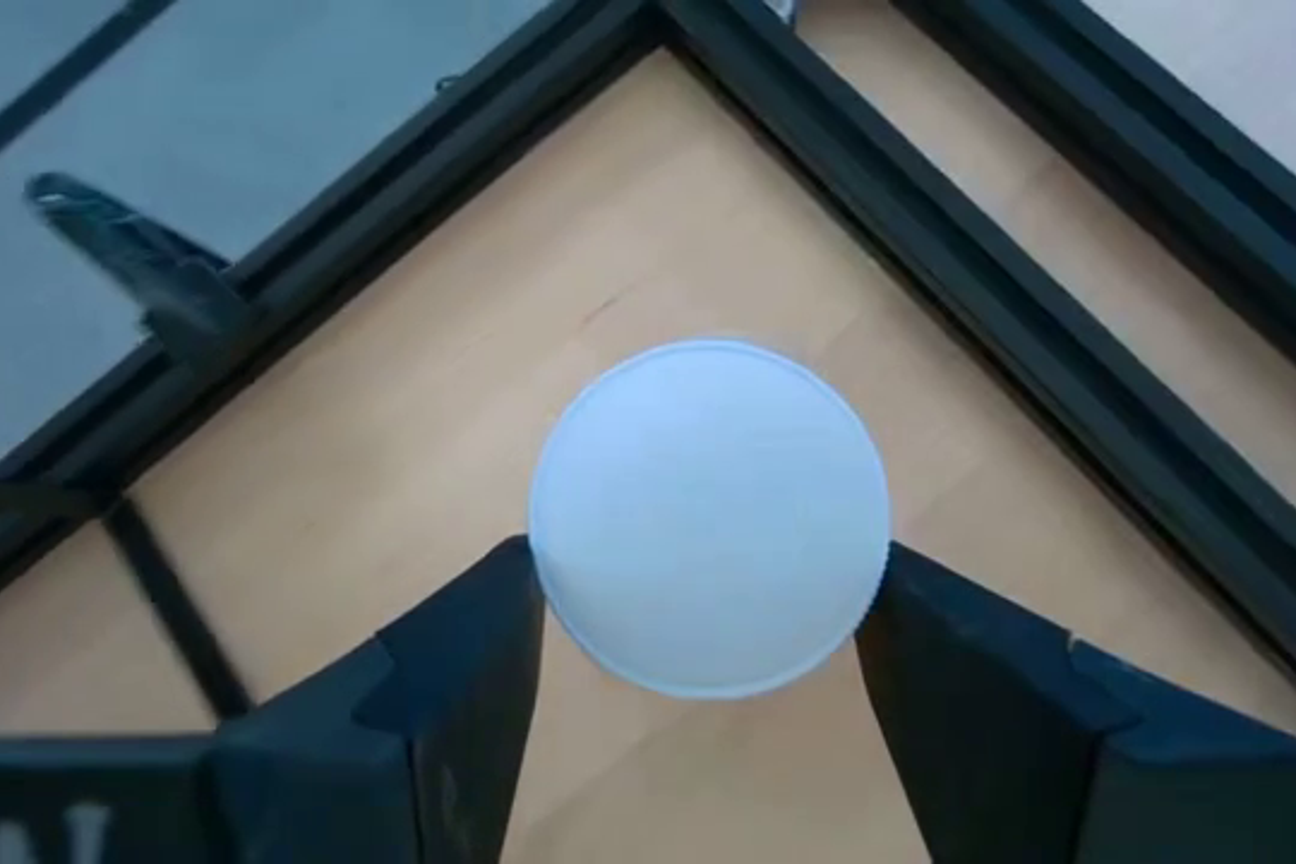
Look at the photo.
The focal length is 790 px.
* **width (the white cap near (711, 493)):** 44 mm
